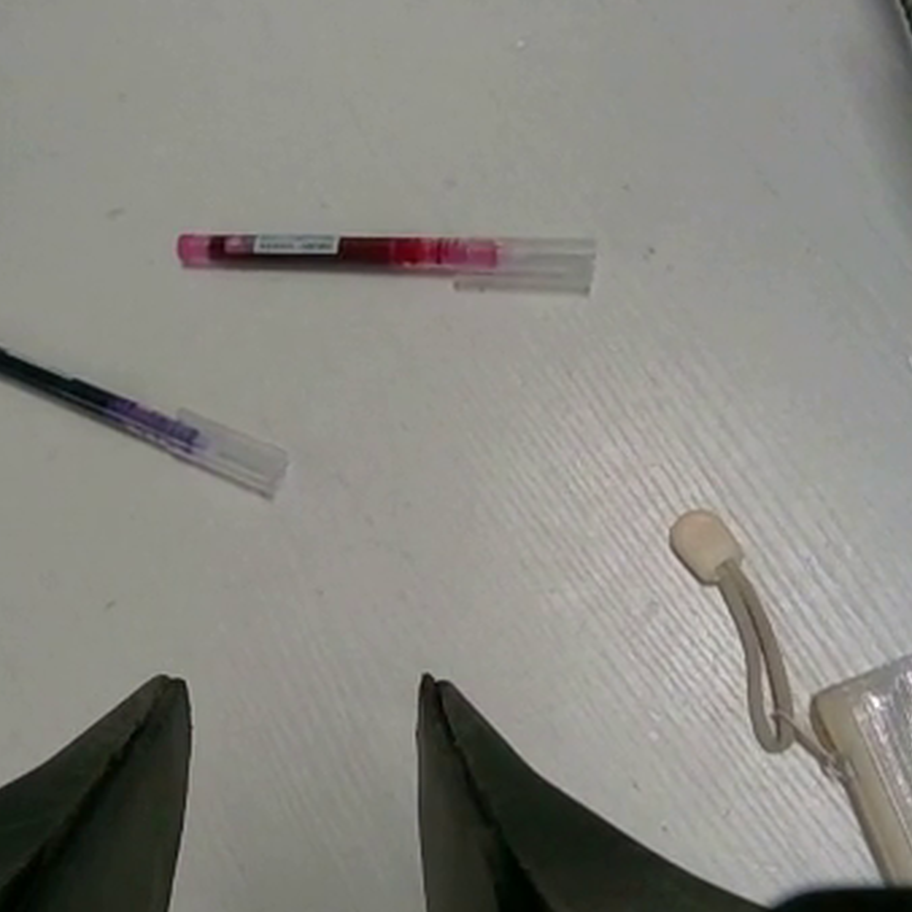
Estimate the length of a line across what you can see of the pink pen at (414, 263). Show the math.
True size ≈ 14.2 cm
Opposite edges: (179, 259), (594, 267)
Size in the image = √((594 − 179)² + (267 − 259)²) = 415 px
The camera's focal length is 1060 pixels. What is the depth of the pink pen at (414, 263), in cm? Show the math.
Distance = focal length × true size ÷ size in the image = 1060 × 14.2 ÷ 415 = 36.3 cm
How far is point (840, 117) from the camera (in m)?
0.324
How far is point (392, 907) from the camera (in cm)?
30.9
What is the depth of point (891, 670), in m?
0.288
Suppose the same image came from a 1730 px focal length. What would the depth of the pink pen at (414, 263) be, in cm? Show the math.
Distance = focal length × true size ÷ size in the image = 1730 × 14.2 ÷ 415 = 59.2 cm
